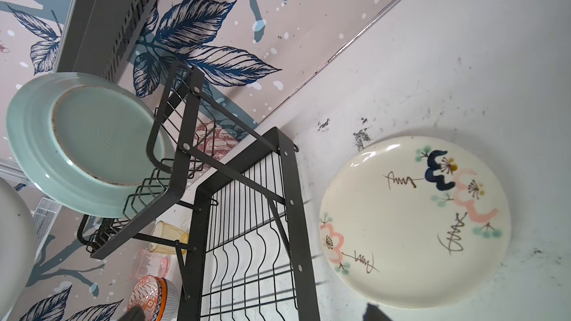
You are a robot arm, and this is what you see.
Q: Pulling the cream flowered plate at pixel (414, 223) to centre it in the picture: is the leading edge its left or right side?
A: left
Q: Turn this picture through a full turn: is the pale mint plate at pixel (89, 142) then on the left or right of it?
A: left
